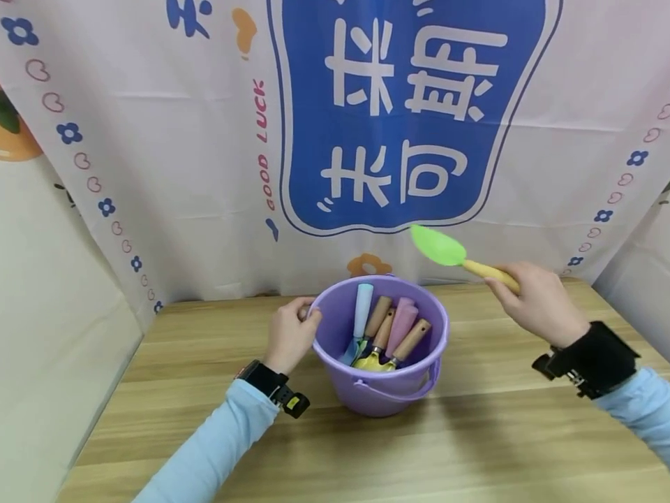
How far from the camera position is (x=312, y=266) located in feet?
2.388

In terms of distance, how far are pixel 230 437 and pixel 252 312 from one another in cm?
37.5

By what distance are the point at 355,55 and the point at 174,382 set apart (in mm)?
627

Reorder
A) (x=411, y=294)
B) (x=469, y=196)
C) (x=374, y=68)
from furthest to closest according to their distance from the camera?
(x=469, y=196) → (x=411, y=294) → (x=374, y=68)

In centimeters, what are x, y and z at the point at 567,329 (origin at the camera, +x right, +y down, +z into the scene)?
(23.8, 8.9, 32.7)

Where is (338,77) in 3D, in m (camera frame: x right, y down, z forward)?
(0.005, -0.269, 0.468)

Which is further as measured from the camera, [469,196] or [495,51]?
[469,196]

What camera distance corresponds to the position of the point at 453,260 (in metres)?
0.490

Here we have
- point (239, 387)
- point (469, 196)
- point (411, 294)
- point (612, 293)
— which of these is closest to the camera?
point (239, 387)

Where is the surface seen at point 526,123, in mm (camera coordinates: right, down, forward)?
(315, -234, 531)

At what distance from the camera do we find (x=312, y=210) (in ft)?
2.017

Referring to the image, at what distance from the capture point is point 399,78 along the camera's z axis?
1.670ft

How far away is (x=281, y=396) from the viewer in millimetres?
410

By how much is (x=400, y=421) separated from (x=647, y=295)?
657 mm

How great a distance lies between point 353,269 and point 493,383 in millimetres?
359

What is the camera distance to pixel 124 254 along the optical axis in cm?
65.4

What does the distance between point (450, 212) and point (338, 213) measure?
0.752 feet

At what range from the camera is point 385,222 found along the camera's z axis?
0.653m

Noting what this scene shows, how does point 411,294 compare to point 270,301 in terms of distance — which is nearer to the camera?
point 411,294

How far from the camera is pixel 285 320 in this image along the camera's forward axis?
455 millimetres

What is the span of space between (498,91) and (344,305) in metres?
0.451

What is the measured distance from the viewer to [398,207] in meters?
0.642

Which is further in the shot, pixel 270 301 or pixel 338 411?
pixel 270 301
